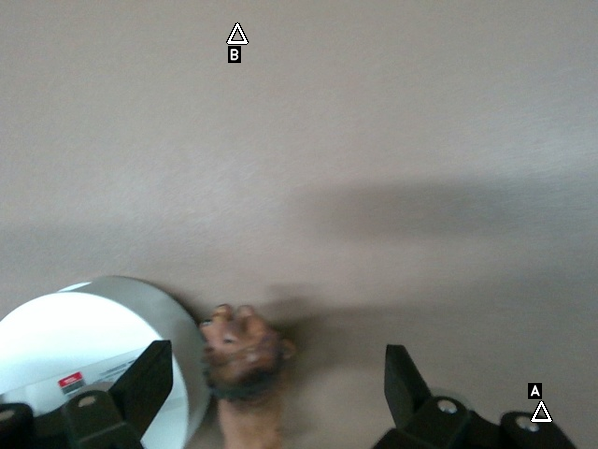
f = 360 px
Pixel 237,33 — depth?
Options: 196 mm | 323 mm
196 mm
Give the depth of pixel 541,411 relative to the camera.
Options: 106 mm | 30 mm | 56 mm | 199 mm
199 mm
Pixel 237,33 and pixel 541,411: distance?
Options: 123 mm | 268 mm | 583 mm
268 mm
